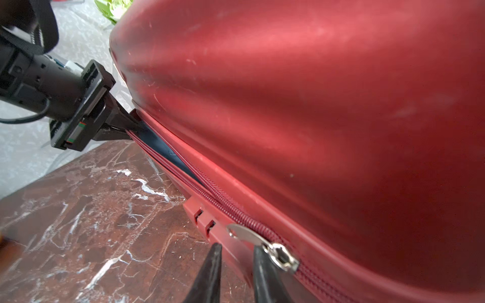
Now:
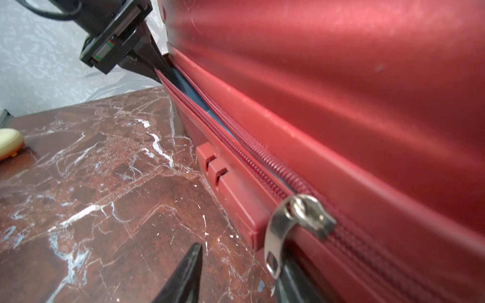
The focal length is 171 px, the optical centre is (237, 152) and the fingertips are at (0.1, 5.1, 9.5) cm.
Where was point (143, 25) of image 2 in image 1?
[110, 99]
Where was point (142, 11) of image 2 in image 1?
[108, 89]
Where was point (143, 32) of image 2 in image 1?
[112, 105]
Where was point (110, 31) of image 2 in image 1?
[80, 114]
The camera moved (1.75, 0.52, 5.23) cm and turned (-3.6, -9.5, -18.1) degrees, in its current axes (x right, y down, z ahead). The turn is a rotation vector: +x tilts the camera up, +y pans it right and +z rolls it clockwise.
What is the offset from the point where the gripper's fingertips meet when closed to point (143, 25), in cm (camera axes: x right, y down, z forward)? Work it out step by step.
In image 1: (110, 99)
Lens distortion: small, but non-square pixels can throw off triangulation
Depth ≈ 21.7 cm
Right of the camera ≈ -11.9 cm
Down from the camera ≈ -15.1 cm
Offset = (right, down, depth) − fingertips = (-11.9, -15.1, 21.7) − (0.1, 5.1, 9.5) = (-12.0, -20.2, 12.2) cm
Between the fingers? no
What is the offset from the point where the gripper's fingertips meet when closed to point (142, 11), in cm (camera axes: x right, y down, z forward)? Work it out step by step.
In image 1: (108, 89)
Lens distortion: small, but non-square pixels can throw off triangulation
Depth ≈ 19.5 cm
Right of the camera ≈ -10.8 cm
Down from the camera ≈ -15.1 cm
Offset = (right, down, depth) − fingertips = (-10.8, -15.1, 19.5) − (0.1, 5.1, 9.5) = (-10.9, -20.2, 10.0) cm
Between the fingers? no
